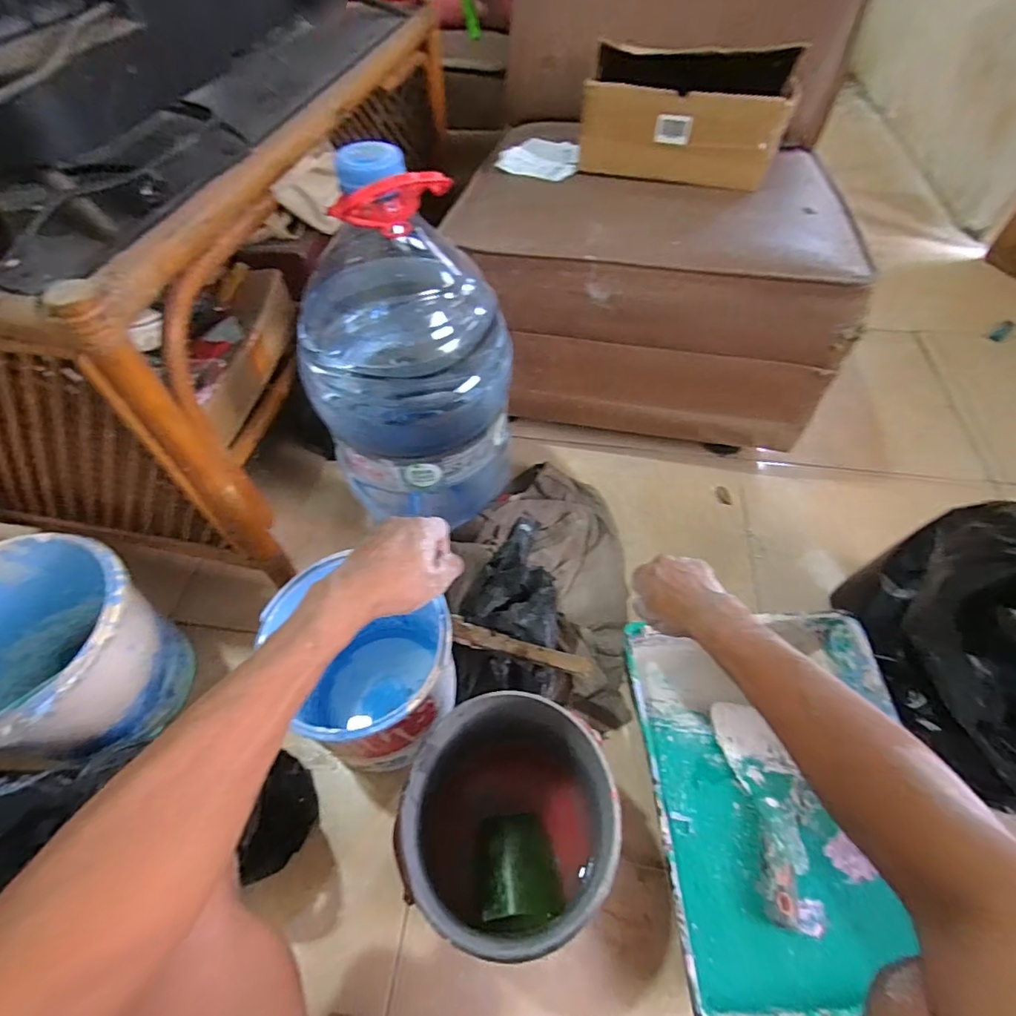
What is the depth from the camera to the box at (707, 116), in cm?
71.8
